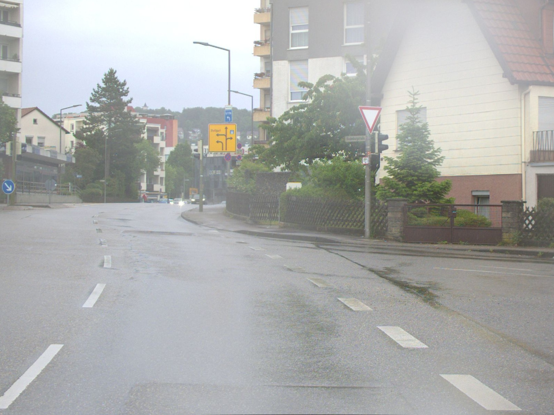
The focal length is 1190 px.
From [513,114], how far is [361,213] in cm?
515

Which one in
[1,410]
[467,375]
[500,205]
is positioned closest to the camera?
[1,410]

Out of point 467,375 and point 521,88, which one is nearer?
point 467,375

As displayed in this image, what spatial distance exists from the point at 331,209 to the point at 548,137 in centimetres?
636

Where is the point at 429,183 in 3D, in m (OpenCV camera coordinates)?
(4.11, -0.66, 31.99)

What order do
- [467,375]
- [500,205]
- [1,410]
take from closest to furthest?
[1,410]
[467,375]
[500,205]

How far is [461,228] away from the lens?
29894 mm

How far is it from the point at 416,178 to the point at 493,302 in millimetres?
17006

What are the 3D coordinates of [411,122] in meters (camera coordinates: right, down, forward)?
(4.31, -2.68, 37.86)

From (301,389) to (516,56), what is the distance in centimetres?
2517

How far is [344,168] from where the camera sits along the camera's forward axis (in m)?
36.8

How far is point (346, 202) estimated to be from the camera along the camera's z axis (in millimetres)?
33001

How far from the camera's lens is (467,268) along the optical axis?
21079mm

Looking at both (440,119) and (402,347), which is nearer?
(402,347)

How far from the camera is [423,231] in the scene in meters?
30.7

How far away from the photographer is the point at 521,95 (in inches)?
1295

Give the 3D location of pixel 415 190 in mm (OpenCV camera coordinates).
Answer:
(3722, -469, 31881)

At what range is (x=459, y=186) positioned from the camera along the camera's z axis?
31.9m

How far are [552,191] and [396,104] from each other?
7.88m

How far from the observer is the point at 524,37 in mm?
33378

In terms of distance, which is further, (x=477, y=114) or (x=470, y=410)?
(x=477, y=114)

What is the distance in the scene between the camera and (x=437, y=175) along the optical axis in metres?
32.0

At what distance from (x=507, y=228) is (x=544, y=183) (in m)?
3.78
